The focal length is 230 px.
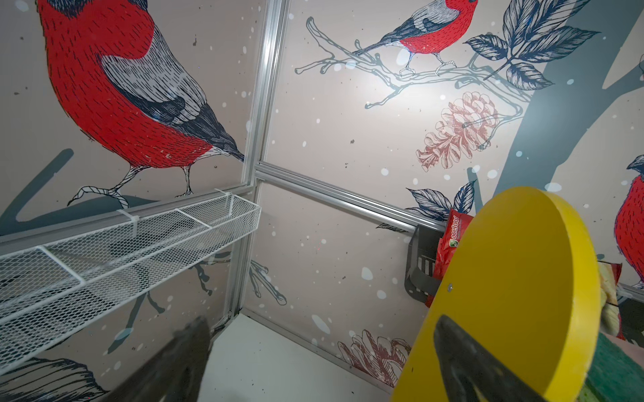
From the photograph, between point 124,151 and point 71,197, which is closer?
point 71,197

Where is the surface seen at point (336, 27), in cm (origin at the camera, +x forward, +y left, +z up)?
(49.4, -3.5, 34.5)

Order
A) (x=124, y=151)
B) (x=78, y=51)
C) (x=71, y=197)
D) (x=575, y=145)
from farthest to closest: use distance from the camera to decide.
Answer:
(x=575, y=145)
(x=124, y=151)
(x=71, y=197)
(x=78, y=51)

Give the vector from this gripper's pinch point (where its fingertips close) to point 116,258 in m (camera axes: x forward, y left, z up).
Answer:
(0.198, 0.264, -0.024)

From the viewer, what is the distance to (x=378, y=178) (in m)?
0.531

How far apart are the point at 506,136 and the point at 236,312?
82.2 cm

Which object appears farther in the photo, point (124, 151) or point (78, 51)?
point (124, 151)

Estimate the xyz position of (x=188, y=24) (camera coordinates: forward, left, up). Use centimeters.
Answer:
(35.4, 20.7, 25.2)

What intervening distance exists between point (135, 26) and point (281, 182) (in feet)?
1.161

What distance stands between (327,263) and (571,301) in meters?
0.526

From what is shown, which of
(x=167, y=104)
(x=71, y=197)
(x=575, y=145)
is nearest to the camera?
(x=71, y=197)

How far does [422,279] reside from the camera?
0.373m

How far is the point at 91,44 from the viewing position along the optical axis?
0.856 feet

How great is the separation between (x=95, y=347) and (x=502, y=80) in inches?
32.95

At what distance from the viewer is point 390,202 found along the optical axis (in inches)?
21.00

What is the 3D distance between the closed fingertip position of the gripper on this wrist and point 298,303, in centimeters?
61.9

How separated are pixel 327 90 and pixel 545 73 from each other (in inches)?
16.24

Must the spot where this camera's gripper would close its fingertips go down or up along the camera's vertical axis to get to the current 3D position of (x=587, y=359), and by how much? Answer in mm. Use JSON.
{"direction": "down", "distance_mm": 18}

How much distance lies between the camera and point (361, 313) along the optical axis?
0.607m

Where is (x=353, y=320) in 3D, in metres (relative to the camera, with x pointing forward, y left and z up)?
(0.617, -0.089, -0.317)

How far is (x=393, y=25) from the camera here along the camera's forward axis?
0.466 meters

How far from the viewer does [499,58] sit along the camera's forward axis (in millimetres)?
427

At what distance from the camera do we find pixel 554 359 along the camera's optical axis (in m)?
0.106

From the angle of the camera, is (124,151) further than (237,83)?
No

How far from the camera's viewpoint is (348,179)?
0.550 m

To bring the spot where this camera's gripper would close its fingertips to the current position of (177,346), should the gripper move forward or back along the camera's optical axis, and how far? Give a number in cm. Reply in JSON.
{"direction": "back", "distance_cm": 1.9}
